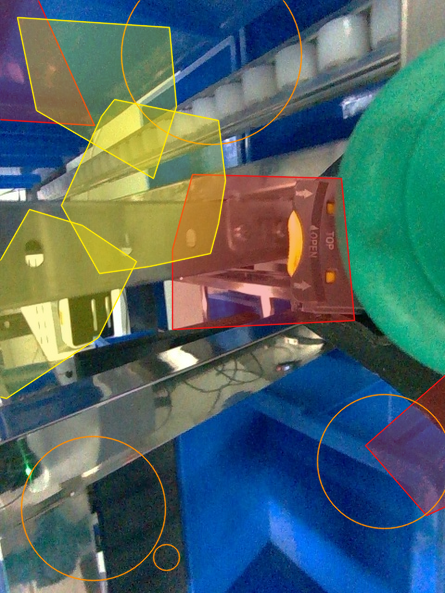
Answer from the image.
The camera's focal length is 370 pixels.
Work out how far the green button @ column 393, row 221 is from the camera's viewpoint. I'd say 68 mm.
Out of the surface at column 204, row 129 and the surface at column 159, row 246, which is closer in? The surface at column 159, row 246 is closer.
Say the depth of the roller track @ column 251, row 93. 292 mm.
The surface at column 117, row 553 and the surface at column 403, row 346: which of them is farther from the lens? The surface at column 117, row 553 is deeper.
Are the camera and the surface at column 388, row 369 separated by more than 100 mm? No
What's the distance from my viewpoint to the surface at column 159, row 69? 345 mm or so.
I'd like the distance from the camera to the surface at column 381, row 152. The depth is 68 mm.
